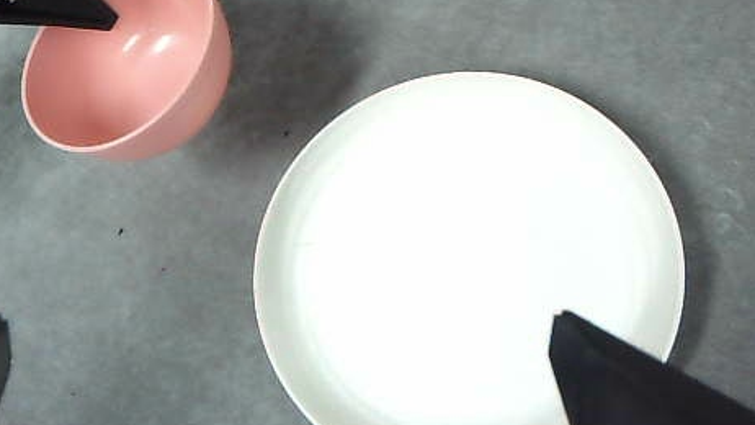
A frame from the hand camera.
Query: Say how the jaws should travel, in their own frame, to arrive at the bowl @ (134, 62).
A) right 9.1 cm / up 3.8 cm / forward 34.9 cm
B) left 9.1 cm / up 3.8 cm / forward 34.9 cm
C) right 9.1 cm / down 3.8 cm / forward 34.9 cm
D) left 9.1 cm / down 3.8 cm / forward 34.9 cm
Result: D) left 9.1 cm / down 3.8 cm / forward 34.9 cm
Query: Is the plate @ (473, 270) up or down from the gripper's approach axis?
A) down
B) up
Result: A) down
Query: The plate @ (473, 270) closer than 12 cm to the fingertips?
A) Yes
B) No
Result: B) No
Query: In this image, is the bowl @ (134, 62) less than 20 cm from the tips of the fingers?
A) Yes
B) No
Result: B) No
